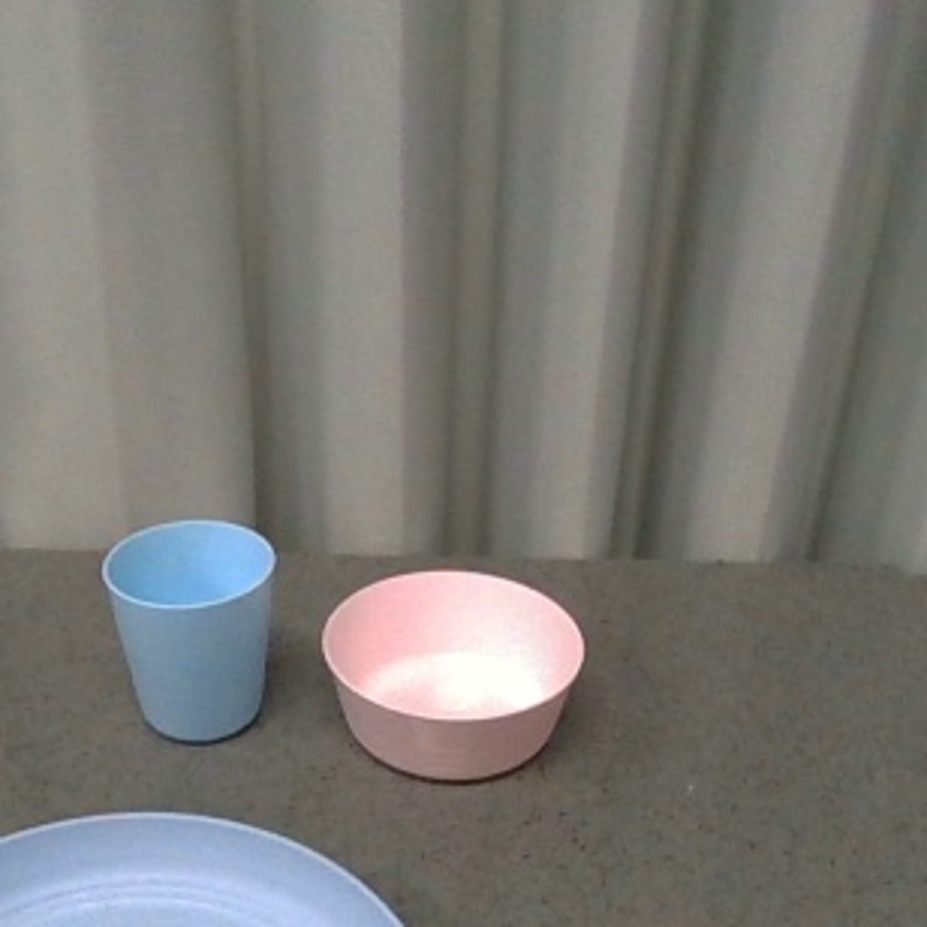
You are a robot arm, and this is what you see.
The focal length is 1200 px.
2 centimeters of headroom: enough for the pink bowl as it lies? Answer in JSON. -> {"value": false}
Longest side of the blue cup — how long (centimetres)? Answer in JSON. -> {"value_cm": 10.3}
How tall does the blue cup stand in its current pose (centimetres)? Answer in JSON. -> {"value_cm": 8.3}
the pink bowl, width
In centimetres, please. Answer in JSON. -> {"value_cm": 11.1}
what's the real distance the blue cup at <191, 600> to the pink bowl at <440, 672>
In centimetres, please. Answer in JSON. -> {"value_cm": 12.8}
